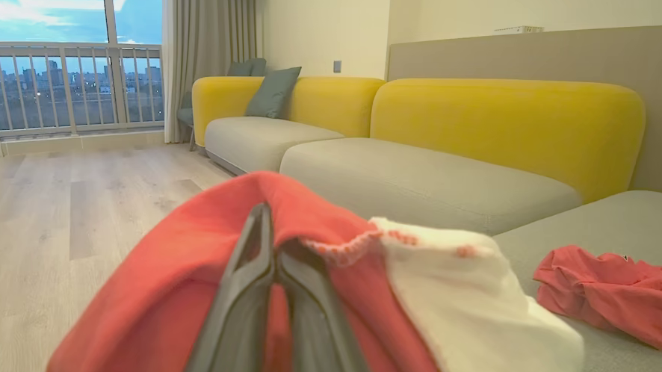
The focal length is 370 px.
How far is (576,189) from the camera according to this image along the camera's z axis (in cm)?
140.2

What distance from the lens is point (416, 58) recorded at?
2215 mm

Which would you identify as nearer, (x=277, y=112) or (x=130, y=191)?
(x=130, y=191)

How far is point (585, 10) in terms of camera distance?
72.02 inches

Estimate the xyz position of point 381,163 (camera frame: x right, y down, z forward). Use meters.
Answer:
(0.193, -0.092, 1.471)

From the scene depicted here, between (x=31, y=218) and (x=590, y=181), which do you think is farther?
(x=31, y=218)

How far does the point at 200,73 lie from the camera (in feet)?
12.06

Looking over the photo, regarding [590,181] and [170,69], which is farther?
[170,69]

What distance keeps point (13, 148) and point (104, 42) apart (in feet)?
4.33

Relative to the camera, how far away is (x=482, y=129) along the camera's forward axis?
65.89 inches

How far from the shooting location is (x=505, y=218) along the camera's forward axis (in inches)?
41.40

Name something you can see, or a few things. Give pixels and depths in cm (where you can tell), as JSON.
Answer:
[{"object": "seat", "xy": [655, 234], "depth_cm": 86.9}, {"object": "fabric", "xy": [147, 331]}]

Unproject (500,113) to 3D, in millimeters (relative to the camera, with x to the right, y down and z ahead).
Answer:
(702, -308, 1603)

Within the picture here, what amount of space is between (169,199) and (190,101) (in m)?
1.93

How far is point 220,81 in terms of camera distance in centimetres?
301.2

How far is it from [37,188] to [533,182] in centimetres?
266.4

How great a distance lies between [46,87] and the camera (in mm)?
3128

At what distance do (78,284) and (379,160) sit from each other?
120.4 centimetres
